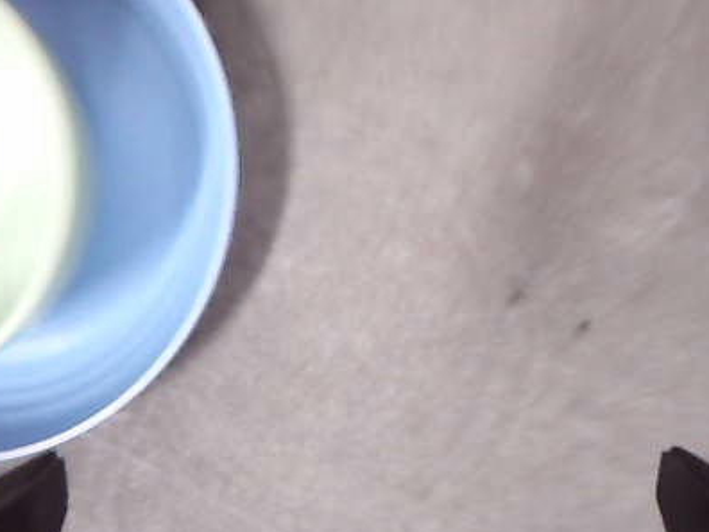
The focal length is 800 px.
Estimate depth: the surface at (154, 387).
0.292 meters
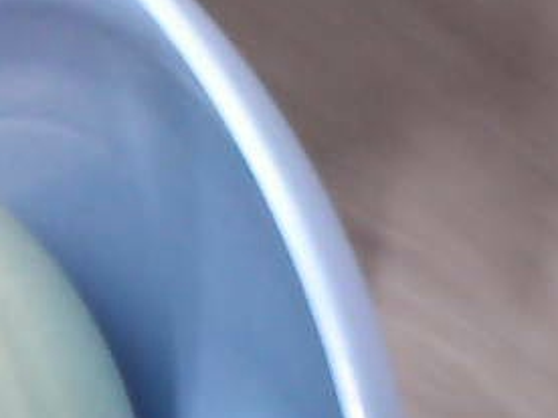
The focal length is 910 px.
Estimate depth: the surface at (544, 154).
0.186 meters
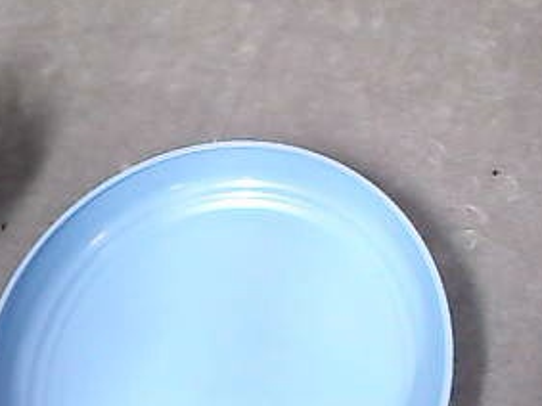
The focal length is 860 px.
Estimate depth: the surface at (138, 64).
0.473 meters
